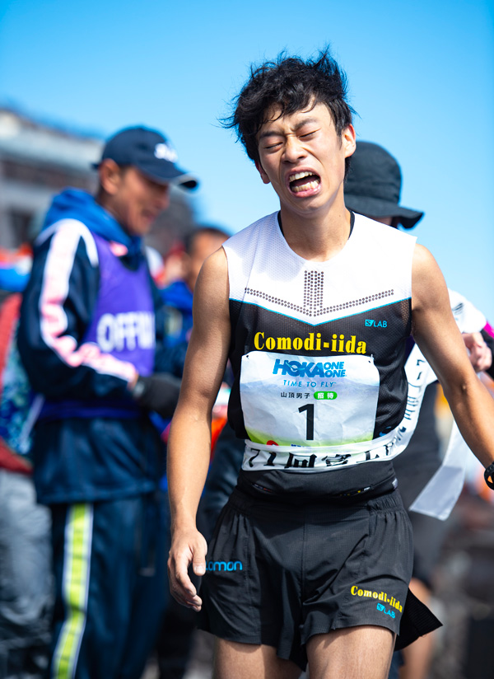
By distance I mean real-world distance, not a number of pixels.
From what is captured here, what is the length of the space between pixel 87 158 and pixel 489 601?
13.9 meters

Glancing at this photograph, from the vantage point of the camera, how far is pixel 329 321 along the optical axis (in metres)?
4.39

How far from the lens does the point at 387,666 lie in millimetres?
4277

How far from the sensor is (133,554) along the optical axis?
757cm

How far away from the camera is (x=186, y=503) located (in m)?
4.44

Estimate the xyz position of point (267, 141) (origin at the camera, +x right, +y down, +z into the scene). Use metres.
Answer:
(0.05, -0.50, 4.43)

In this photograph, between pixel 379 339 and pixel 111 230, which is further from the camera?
pixel 111 230

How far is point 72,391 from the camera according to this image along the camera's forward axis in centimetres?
732

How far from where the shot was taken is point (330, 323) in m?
4.38

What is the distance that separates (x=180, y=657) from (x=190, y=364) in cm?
481

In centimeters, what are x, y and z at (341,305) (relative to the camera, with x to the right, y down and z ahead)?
(24, -9, 441)

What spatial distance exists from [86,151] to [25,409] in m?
17.2

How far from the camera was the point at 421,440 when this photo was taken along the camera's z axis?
21.0 feet

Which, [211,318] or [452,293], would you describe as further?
[452,293]

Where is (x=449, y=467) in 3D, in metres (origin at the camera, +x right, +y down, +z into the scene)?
(0.69, 0.44, 5.98)

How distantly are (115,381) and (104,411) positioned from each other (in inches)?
10.0

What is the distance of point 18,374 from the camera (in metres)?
7.75

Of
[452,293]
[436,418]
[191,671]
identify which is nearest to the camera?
[452,293]

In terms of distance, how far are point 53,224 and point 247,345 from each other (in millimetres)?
3279

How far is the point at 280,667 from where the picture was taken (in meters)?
4.48

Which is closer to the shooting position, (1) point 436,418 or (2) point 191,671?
(1) point 436,418

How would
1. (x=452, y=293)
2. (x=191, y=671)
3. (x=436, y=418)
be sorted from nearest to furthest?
(x=452, y=293) → (x=436, y=418) → (x=191, y=671)

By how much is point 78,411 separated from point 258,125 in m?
3.15
